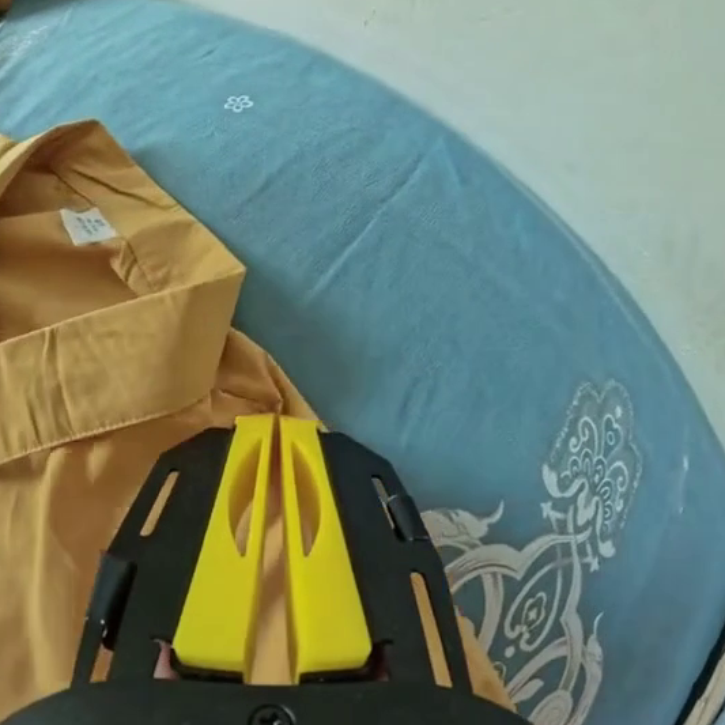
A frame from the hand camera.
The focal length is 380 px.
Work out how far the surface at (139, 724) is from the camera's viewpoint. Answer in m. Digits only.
0.03
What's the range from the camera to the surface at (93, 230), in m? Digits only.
0.20
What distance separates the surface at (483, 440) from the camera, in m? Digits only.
0.26
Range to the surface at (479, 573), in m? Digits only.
0.23
